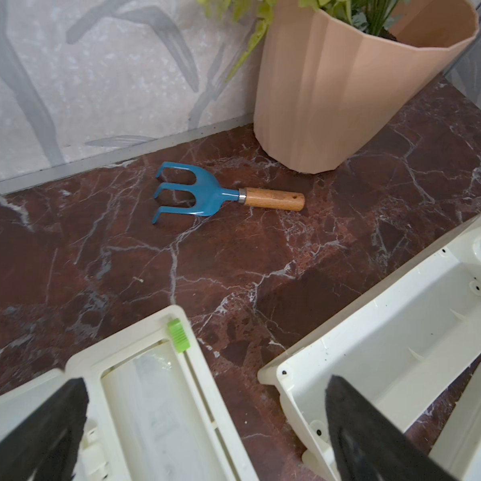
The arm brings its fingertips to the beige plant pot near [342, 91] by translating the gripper 13.7cm right, 8.9cm up and 23.8cm forward.
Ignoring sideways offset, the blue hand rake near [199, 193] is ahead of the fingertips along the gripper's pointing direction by 26.2cm.
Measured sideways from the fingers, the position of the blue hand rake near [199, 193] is 0.7cm left.
